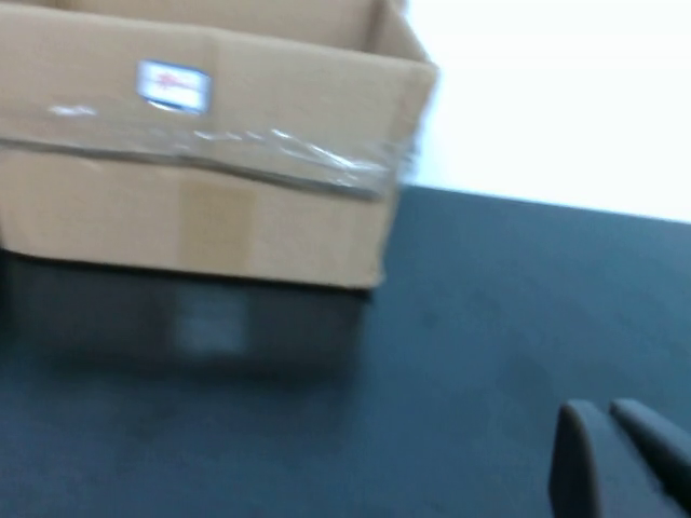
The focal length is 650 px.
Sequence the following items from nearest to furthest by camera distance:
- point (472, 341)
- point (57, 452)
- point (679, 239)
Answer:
point (57, 452) < point (472, 341) < point (679, 239)

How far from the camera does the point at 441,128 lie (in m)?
0.68

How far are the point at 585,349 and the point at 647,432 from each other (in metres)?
0.44

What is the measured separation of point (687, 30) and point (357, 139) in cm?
40.2

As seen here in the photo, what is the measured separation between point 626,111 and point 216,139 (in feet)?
1.48

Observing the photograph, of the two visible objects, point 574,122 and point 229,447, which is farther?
point 574,122

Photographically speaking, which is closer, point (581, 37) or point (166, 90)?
point (166, 90)

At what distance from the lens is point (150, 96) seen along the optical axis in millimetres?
404

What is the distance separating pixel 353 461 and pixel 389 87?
226mm

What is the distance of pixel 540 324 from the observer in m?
0.53

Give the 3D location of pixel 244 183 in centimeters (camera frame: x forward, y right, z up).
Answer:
(44.1, -6.7, 6.0)

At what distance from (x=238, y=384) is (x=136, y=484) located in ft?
0.30

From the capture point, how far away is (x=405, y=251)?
58.3 centimetres

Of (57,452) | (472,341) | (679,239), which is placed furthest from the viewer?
(679,239)

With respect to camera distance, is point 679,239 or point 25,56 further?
point 679,239

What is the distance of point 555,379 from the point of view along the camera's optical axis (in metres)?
0.48

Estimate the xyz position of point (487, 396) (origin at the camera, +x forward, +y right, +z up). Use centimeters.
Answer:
(45.3, 9.9, -8.5)

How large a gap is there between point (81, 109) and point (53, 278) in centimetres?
13.1

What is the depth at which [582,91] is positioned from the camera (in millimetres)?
657

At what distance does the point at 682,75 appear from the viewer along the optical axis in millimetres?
645

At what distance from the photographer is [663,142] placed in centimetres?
68.7

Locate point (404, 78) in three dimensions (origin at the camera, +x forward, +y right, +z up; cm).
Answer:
(39.7, 3.7, 11.8)

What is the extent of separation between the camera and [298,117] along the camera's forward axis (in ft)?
1.34
